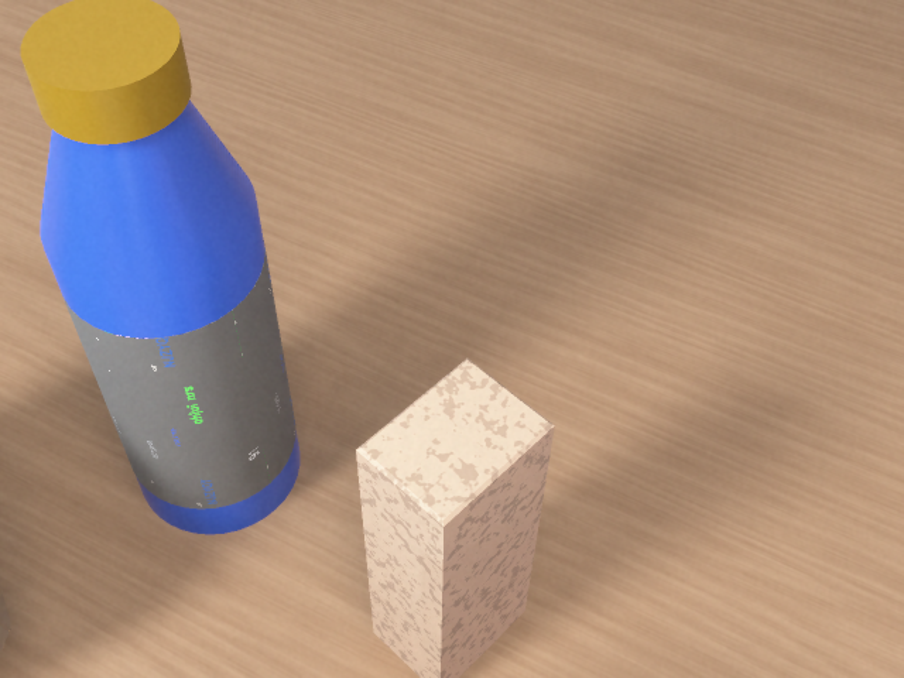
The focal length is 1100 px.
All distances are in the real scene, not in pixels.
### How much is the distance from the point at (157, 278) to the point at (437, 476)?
7.2 centimeters

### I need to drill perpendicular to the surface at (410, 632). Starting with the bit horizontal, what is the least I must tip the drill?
0°

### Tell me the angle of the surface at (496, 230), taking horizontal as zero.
0°

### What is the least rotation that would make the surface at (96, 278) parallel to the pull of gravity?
20°

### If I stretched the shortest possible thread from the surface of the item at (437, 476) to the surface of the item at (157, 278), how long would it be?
4.8 centimeters

